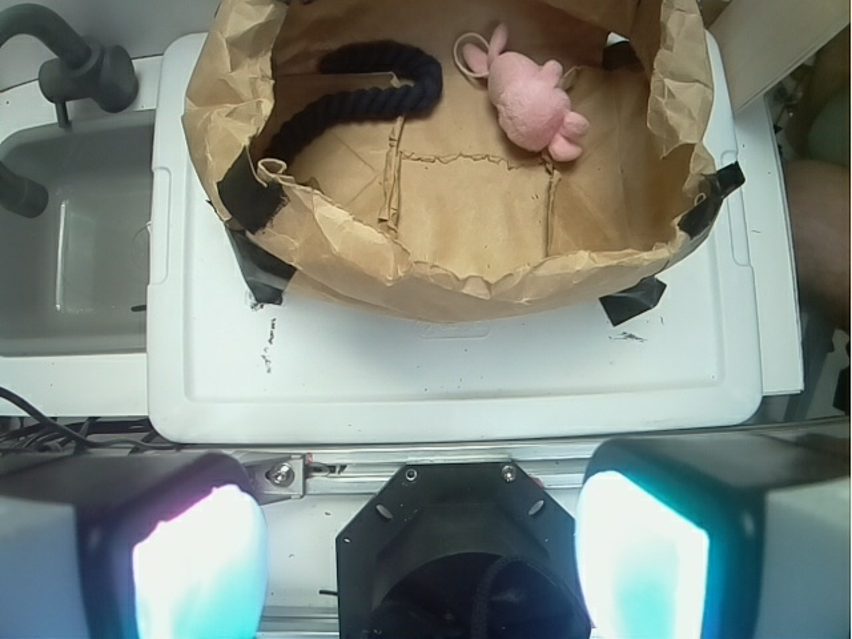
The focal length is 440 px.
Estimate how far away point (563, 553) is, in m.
0.252
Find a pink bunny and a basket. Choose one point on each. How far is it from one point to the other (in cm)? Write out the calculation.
Pink bunny: pixel (535, 105), depth ~ 25.9 cm
Basket: pixel (401, 266), depth ~ 16.1 cm
Gap across the image ~ 13.7 cm
Depth gap = 25.9 - 16.1 = 9.8 cm
Total distance = sqrt(gap across the image**2 + depth gap**2) = sqrt(13.7**2 + 9.8**2) = 16.8 cm
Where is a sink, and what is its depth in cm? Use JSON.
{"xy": [67, 254], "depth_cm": 33.5}
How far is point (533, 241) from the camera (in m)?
0.293
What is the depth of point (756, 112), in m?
0.299
